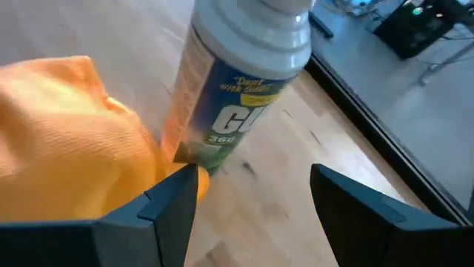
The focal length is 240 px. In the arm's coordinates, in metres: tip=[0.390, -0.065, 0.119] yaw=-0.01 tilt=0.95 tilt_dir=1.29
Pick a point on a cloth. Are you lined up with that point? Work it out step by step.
Cloth: pixel (83, 162)
Where the gripper would land if it went straight down: (198, 226)
Offset right in the image ≈ -0.089 m
Offset up in the image ≈ 0.021 m
Image right, in the arm's axes = (cos(yaw), sin(yaw)) = (cos(-0.01), sin(-0.01)) = (1.000, -0.010)
Image up, in the arm's axes = (-sin(yaw), cos(yaw)) = (0.010, 1.000)
Move = offset right × image right + offset up × image up = -0.089 × (1.000, -0.010) + 0.021 × (0.010, 1.000) = (-0.089, 0.022) m
Goal = tip + move = (0.390, -0.065) + (-0.089, 0.022) = (0.301, -0.043) m
Distance to move = √((-0.089)² + 0.022²) = 0.092 m
Lined up (within 0.02 m)? 0.092 ≥ 0.02, so no
